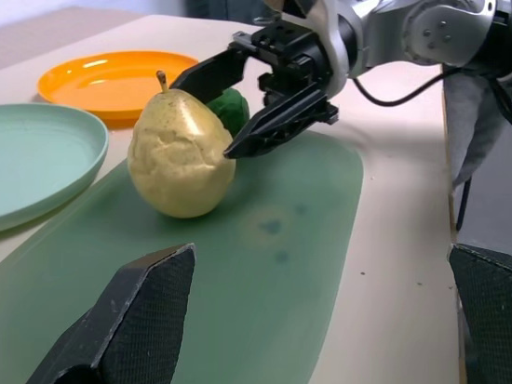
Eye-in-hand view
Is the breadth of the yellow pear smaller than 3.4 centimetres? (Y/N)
N
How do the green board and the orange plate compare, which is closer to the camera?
The green board
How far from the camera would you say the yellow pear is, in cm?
About 22.2 centimetres
